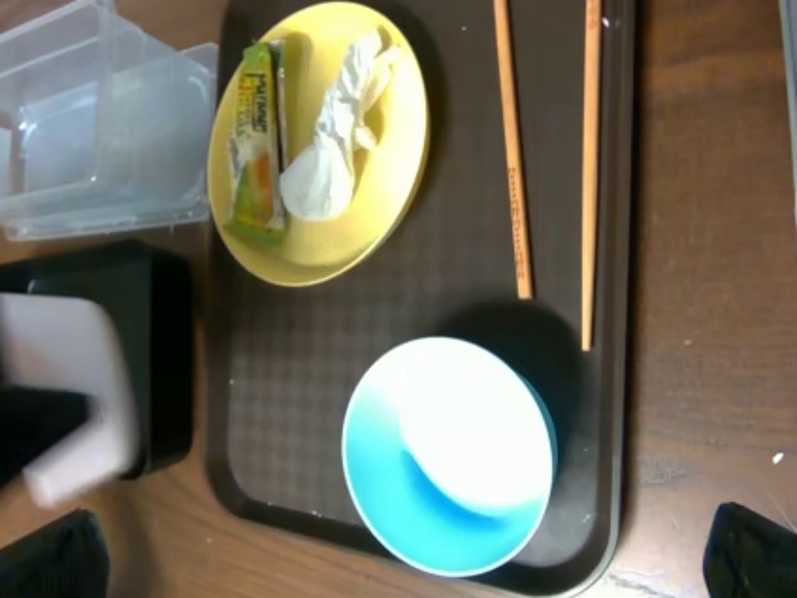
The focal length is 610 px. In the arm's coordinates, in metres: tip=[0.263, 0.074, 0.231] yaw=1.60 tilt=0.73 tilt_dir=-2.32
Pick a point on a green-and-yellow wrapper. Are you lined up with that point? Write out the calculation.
Green-and-yellow wrapper: pixel (259, 131)
Going straight down, the gripper lands at: (663, 433)
Offset right in the image ~ -0.251 m
Offset up in the image ~ 0.195 m
Image right, in the arm's axes = (cos(yaw), sin(yaw)) = (cos(1.60), sin(1.60)) = (-0.029, 1.000)
Image up, in the arm's axes = (-sin(yaw), cos(yaw)) = (-1.000, -0.029)
Move = offset right * image right + offset up * image up = -0.251 * (-0.029, 1.000) + 0.195 * (-1.000, -0.029) = (-0.188, -0.257) m
Target = tip + move = (0.263, 0.074) + (-0.188, -0.257) = (0.075, -0.183) m
Distance to move = sqrt((-0.188)**2 + (-0.257)**2) = 0.318 m
Lined up (within 0.02 m)? 0.318 >= 0.02, so no
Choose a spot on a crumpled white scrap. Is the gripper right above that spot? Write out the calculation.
Crumpled white scrap: pixel (334, 131)
Going straight down, the gripper lands at: (663, 433)
Offset right in the image ~ -0.174 m
Offset up in the image ~ 0.174 m
Image right, in the arm's axes = (cos(yaw), sin(yaw)) = (cos(1.60), sin(1.60)) = (-0.029, 1.000)
Image up, in the arm's axes = (-sin(yaw), cos(yaw)) = (-1.000, -0.029)
Move = offset right * image right + offset up * image up = -0.174 * (-0.029, 1.000) + 0.174 * (-1.000, -0.029) = (-0.169, -0.179) m
Target = tip + move = (0.263, 0.074) + (-0.169, -0.179) = (0.094, -0.105) m
Distance to move = sqrt((-0.169)**2 + (-0.179)**2) = 0.246 m
Lined up (within 0.02 m)? 0.246 >= 0.02, so no
